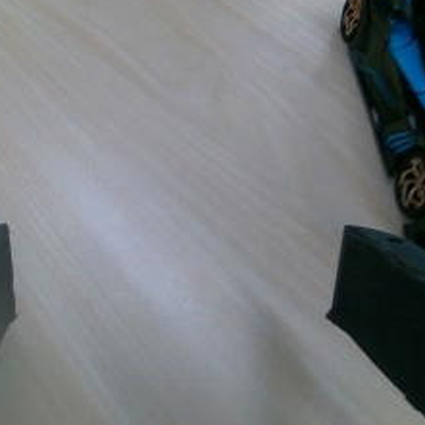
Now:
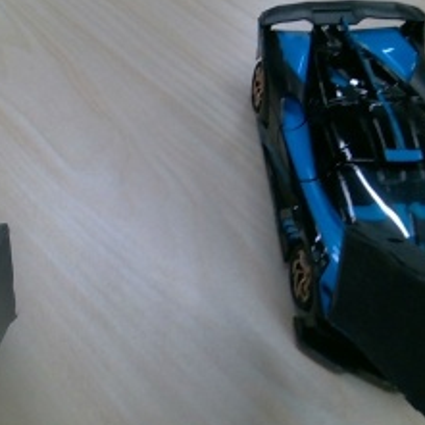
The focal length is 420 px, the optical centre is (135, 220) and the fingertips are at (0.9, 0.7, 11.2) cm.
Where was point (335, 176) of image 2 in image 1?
out of view
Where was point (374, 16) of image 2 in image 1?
out of view
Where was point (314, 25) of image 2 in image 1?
out of view
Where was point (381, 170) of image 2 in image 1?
out of view
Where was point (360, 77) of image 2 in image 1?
out of view
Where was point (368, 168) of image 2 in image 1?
out of view
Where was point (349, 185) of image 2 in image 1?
out of view
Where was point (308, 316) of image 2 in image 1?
[423, 221]
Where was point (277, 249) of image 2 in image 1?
[379, 164]
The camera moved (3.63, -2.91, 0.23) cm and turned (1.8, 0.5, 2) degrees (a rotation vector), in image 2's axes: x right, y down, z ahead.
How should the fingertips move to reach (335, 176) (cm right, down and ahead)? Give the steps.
Match in image 1: out of view, so can't triangulate
Estimated depth ≈ 13.6 cm
Right of the camera = (x − centre x) × depth / focal length = (335 − 135) × 13.6 / 420 = 6.5 cm
Down from the camera = (y − centre y) × depth / focal length = (176 − 220) × 13.6 / 420 = -1.4 cm
Offset = (right, down, depth) − fingertips = (6.5, -1.4, 13.6) − (0.9, 0.7, 11.2) = (5.6, -2.1, 2.4) cm
Would closing now pinch that exact spot? no
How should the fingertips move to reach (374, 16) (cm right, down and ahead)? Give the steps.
Match in image 1: out of view, so can't triangulate
Estimated depth ≈ 16.9 cm
Right of the camera = (x − centre x) × depth / focal length = (374 − 135) × 16.9 / 420 = 9.6 cm
Down from the camera = (y − centre y) × depth / focal length = (16 − 220) × 16.9 / 420 = -8.2 cm
Offset = (right, down, depth) − fingertips = (9.6, -8.2, 16.9) − (0.9, 0.7, 11.2) = (8.7, -8.9, 5.7) cm
Would closing now pinch that exact spot? no
